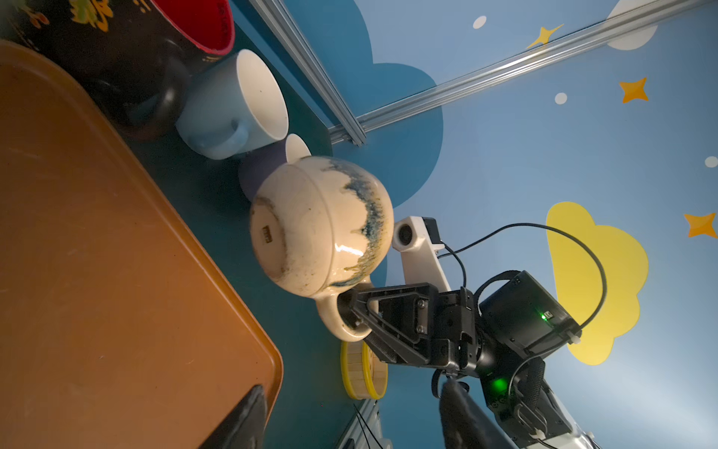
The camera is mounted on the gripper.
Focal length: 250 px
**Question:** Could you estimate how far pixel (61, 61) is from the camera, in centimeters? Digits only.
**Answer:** 18.2

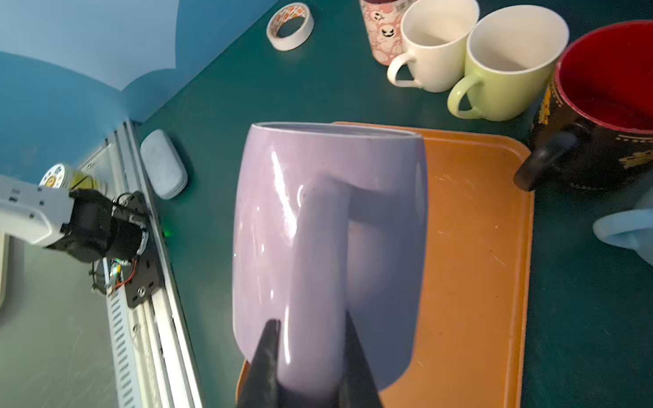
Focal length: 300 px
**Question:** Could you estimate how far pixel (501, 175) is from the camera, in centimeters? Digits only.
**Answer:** 36.7

